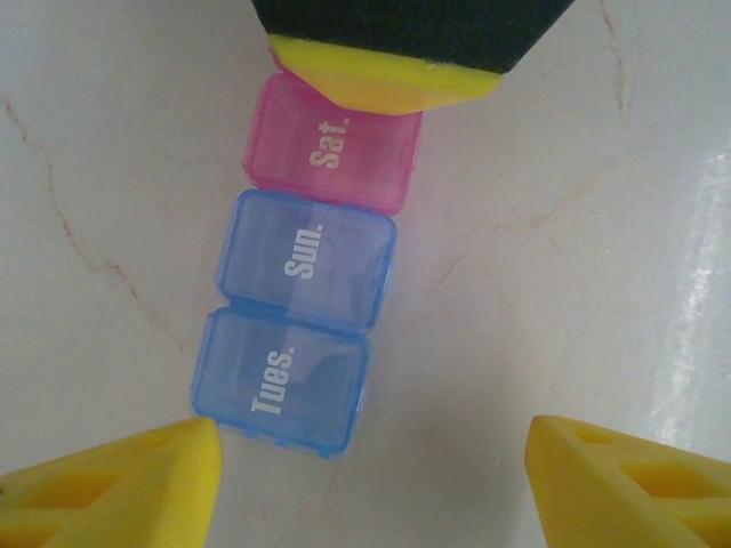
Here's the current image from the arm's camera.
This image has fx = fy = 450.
Q1. What distance is the table at [548, 230] from the camera at?
A1. 4.7 inches

Q2. Estimate the camera's range to the spot at [455, 504].
A2. 4.7 inches

Q3. So is the pill-box strip at [306, 274] further from the camera than 9 inches, would you say? (yes/no)
A3. No

Q4. The spot at [167, 436] and the spot at [657, 258]: which of them is farther from the lens?
A4. The spot at [657, 258]

